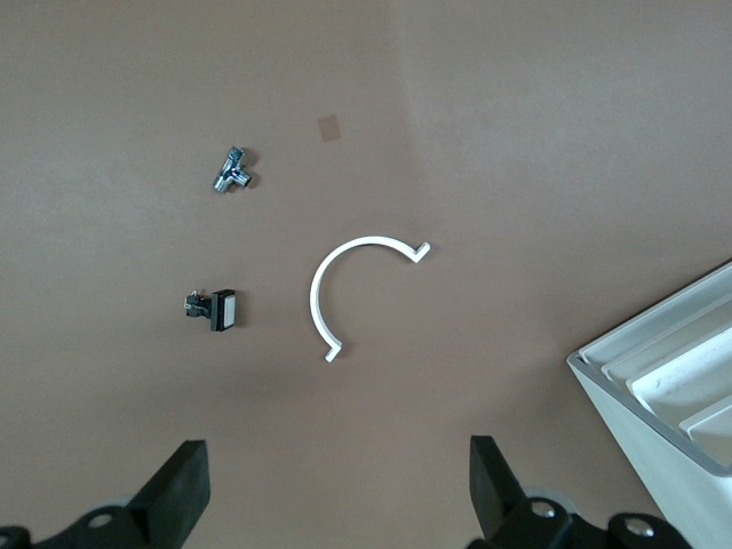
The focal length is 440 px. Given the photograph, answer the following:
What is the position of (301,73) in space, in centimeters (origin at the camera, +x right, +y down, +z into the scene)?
(-8.4, -25.5, 54.6)

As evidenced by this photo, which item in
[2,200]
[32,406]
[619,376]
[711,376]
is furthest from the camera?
[32,406]

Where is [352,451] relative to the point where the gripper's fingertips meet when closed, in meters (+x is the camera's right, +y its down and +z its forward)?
(-0.013, 0.177, 0.451)

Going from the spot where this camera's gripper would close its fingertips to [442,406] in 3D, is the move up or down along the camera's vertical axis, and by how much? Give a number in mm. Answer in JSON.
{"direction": "down", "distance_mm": 111}

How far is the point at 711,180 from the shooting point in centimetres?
55.2

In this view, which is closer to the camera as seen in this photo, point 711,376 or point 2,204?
point 711,376

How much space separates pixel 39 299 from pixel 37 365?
0.094 meters

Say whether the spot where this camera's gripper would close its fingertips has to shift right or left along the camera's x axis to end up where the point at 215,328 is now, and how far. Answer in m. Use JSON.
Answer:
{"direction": "left", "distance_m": 0.187}

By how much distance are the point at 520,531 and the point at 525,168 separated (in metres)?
0.525

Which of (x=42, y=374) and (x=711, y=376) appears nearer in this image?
(x=711, y=376)

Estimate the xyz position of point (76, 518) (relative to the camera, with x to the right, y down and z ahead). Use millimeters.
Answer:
(-426, 347, 638)

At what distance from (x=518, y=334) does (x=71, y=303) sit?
23.75 inches

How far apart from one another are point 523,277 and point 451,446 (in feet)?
0.827

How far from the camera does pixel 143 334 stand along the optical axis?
0.599m

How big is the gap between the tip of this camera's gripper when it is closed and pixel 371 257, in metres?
0.422

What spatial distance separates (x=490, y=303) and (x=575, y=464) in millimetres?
262

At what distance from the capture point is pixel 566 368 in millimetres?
592

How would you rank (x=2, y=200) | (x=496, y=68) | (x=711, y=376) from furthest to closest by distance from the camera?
(x=2, y=200) → (x=496, y=68) → (x=711, y=376)

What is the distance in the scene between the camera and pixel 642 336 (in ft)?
1.829

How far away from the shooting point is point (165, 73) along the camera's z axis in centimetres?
55.0

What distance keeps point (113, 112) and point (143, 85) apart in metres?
0.052

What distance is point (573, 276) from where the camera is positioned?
57.4 cm

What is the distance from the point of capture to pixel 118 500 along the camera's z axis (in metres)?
0.636

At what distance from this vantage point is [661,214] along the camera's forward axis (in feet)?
1.836

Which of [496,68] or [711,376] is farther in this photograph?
[496,68]

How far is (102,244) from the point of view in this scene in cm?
58.3

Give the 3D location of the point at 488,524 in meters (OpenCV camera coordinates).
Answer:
(0.034, 0.069, 0.124)
